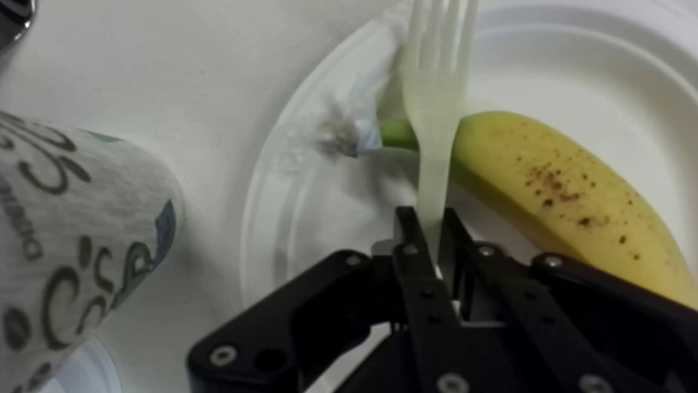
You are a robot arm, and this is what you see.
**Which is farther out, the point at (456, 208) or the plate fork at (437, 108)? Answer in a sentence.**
Measured from the camera, the farther of the point at (456, 208) and the plate fork at (437, 108) is the point at (456, 208).

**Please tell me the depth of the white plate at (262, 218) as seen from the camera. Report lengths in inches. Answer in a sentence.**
The distance from the camera to the white plate at (262, 218) is 6.3 inches.

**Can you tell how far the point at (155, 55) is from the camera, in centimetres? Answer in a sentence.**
The camera sees the point at (155, 55) at a depth of 16.4 centimetres.

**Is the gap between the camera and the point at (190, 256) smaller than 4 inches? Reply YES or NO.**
NO

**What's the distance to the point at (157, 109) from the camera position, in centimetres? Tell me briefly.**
The point at (157, 109) sits 16.8 centimetres from the camera.

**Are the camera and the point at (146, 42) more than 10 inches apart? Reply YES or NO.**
NO

